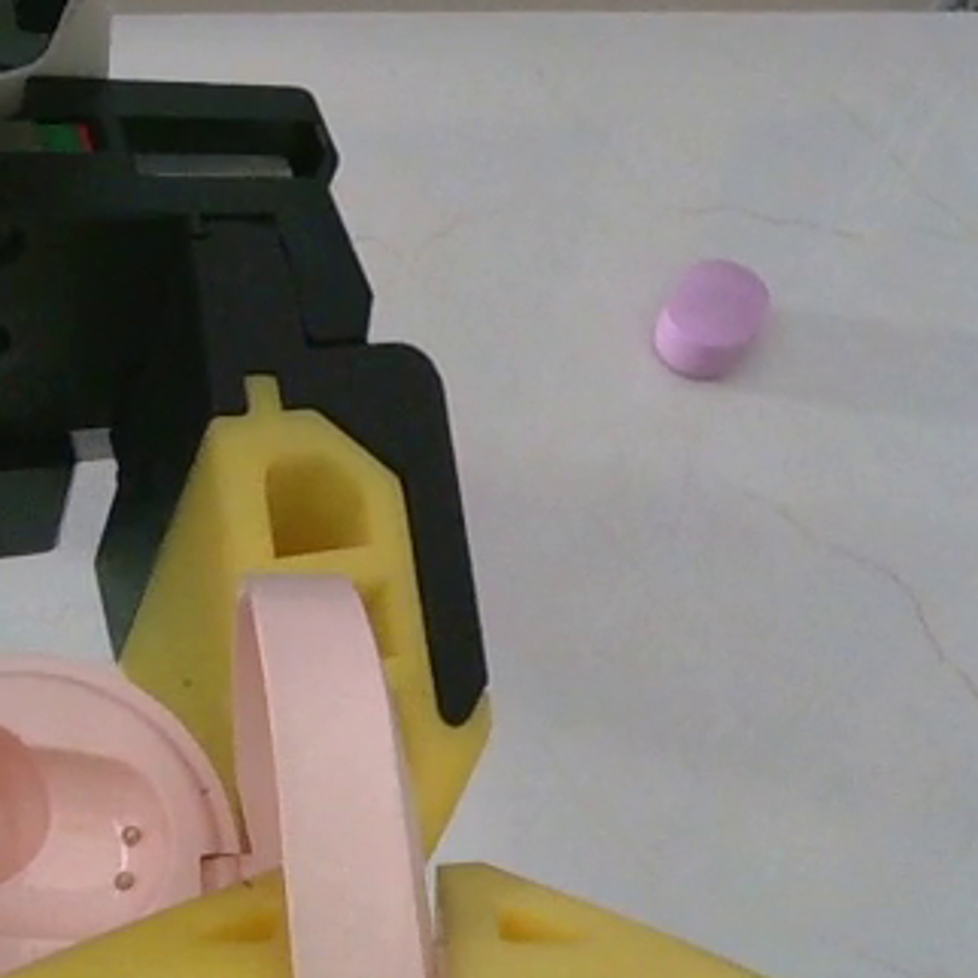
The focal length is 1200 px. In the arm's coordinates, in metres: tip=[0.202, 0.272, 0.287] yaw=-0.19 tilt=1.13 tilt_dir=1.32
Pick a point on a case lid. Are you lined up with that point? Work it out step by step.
Case lid: pixel (332, 769)
Where the gripper would land if lowered straight down: (387, 921)
Gap right in the picture: about -0.006 m
Gap up in the picture: about 0.002 m
Picture right, in the arm's axes = (cos(yaw), sin(yaw)) = (cos(-0.19), sin(-0.19)) = (0.982, -0.189)
Picture up, in the arm's axes = (-sin(yaw), cos(yaw)) = (0.189, 0.982)
Move = gap right * picture right + gap up * picture up = -0.006 * (0.982, -0.189) + 0.002 * (0.189, 0.982) = (-0.006, 0.003) m
Target = tip + move = (0.202, 0.272) + (-0.006, 0.003) = (0.196, 0.275) m
Distance to move = sqrt((-0.006)^2 + 0.003^2) = 0.007 m
Lined up (within 0.02 m)? 0.007 < 0.02, so yes
